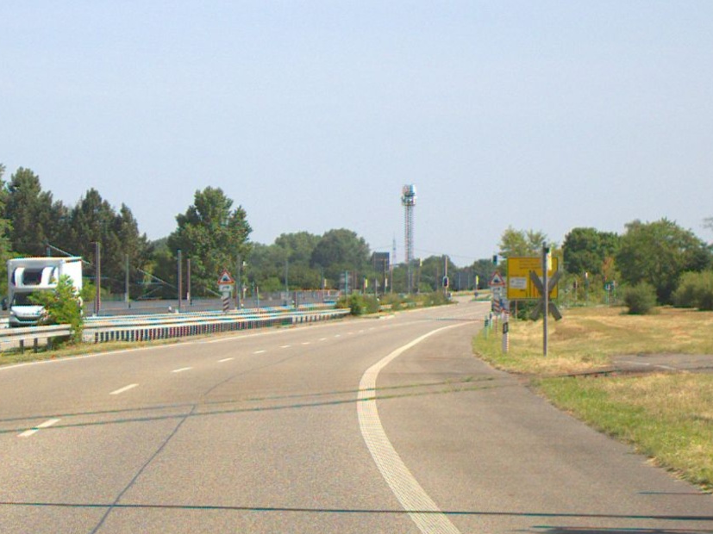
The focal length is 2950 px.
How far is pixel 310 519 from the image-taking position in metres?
19.6

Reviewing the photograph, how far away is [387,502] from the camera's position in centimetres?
2139

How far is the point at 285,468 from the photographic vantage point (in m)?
25.0

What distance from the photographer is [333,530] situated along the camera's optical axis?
18.9 m

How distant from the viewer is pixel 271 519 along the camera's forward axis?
1958 centimetres

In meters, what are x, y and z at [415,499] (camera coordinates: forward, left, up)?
(21.76, -0.44, -1.71)

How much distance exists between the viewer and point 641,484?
23692 millimetres

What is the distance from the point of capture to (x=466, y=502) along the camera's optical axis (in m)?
21.4

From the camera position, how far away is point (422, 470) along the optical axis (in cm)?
2490

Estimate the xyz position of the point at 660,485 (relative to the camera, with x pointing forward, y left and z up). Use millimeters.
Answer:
(23645, -2417, -1724)

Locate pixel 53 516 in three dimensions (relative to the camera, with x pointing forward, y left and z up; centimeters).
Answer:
(1978, 203, -167)

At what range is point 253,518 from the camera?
19.9 metres
